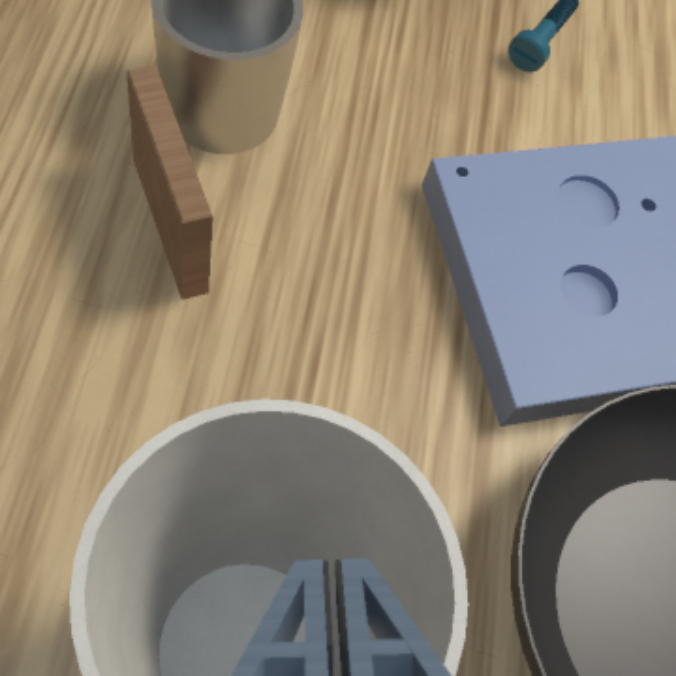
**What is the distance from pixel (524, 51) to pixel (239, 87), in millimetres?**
Roughly 153 mm

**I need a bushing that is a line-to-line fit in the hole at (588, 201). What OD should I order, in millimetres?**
Roughly 27 mm

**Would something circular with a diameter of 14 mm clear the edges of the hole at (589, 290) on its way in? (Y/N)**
Y

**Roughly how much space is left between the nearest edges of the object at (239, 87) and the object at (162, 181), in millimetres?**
Roughly 10 mm

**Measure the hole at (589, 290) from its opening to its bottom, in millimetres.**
Roughly 6 mm

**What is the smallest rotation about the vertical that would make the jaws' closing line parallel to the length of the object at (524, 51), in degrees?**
Roughly 54 deg

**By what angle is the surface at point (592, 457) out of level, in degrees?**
Roughly 40 deg

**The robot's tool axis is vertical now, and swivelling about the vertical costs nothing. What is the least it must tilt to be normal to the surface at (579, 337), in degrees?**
Roughly 0 deg

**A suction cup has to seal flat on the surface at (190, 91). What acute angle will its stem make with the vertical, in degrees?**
Roughly 86 deg

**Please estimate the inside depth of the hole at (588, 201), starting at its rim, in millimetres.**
Roughly 4 mm

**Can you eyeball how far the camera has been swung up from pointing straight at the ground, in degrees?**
Roughly 28 deg

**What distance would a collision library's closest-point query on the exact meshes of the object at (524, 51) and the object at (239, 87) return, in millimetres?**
Roughly 114 mm

